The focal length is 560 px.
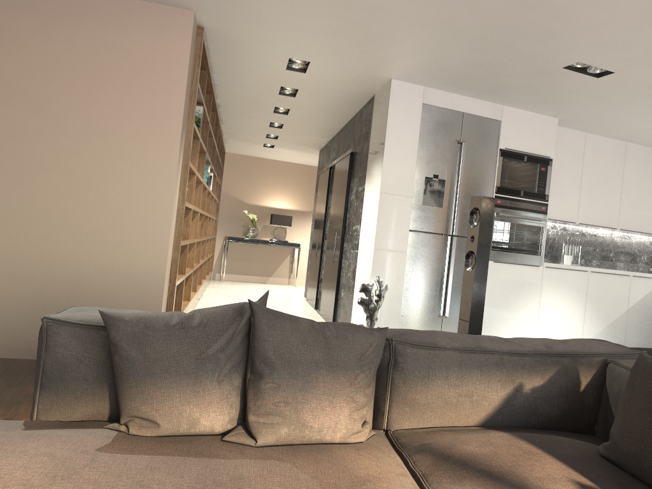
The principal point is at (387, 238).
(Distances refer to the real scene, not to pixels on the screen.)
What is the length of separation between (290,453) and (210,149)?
600cm

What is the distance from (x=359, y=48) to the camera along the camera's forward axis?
14.2ft

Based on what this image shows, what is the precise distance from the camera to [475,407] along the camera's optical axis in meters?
1.90

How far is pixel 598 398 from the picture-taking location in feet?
6.69

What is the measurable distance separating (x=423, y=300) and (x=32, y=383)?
10.3ft

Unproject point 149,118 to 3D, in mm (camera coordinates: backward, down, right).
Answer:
(-3879, -832, -1650)

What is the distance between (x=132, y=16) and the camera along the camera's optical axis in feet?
12.6

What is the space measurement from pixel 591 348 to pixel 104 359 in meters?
1.69

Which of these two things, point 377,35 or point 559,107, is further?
point 559,107

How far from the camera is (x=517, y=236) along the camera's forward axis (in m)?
5.66

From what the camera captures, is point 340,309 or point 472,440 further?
point 340,309

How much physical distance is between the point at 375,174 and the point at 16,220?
2840 mm

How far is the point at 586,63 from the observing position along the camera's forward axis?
417 cm

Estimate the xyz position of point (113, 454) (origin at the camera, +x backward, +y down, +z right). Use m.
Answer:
(-1.34, 0.51, -0.65)

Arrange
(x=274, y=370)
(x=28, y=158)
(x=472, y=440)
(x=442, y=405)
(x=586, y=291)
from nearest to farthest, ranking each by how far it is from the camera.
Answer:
(x=274, y=370) < (x=472, y=440) < (x=442, y=405) < (x=28, y=158) < (x=586, y=291)

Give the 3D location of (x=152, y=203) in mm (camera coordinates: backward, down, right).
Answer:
(-3891, -247, -1633)

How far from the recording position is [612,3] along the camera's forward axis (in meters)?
3.18

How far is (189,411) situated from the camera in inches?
59.4

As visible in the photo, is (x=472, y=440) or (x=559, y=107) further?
(x=559, y=107)

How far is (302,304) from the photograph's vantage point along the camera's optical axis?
841cm

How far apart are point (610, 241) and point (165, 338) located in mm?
6337

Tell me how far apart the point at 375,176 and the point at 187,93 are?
1.85 m

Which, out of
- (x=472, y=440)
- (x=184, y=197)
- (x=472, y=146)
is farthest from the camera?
(x=472, y=146)
